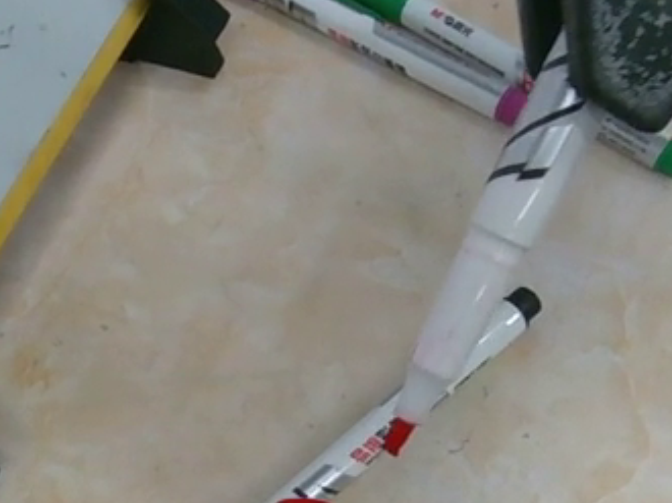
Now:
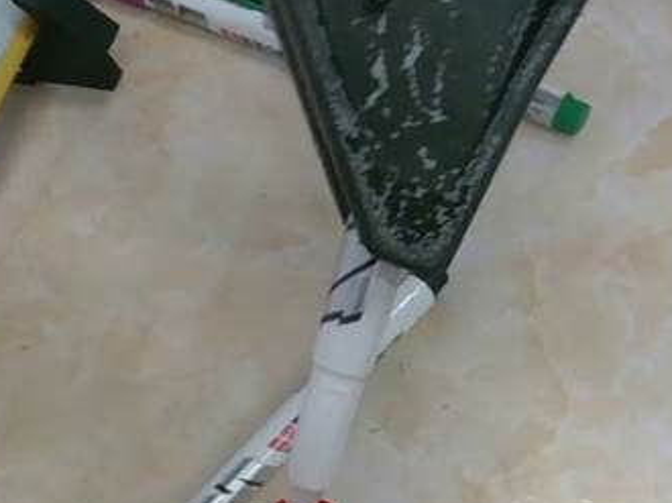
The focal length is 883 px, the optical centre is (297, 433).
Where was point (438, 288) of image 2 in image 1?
[531, 315]
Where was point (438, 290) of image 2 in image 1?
[530, 317]
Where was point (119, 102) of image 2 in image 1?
[219, 91]
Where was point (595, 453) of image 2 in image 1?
out of view
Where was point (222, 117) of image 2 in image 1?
[322, 118]
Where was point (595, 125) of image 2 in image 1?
out of view
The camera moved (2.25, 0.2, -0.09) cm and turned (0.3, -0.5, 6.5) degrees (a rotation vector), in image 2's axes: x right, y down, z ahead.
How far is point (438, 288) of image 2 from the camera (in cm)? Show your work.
Same point in image 1: (531, 315)
Lens distortion: small
With the camera's turn undone = (531, 315) rotated by (-0.3, 0.5, -6.5) degrees = (524, 293)
Disparity in x = 524 - 438 = 86 px
Pixels from centre = 524 - 297 = 227 px
Depth = (focal length · move right - pixels from centre · move ahead) / disparity = (883 · 2.25 - 227 · (-0.09)) / 86 = (1986.75 - (-20.43)) / 86 = 2007.18 / 86 = 23.3 cm
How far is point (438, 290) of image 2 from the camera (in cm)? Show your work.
Same point in image 1: (530, 317)
Lens distortion: small
With the camera's turn undone = (530, 317) rotated by (-0.3, 0.5, -6.5) degrees = (524, 295)
Disparity in x = 524 - 438 = 86 px
Pixels from centre = 524 - 297 = 227 px
Depth = (focal length · move right - pixels from centre · move ahead) / disparity = (883 · 2.25 - 227 · (-0.09)) / 86 = (1986.75 - (-20.43)) / 86 = 2007.18 / 86 = 23.3 cm
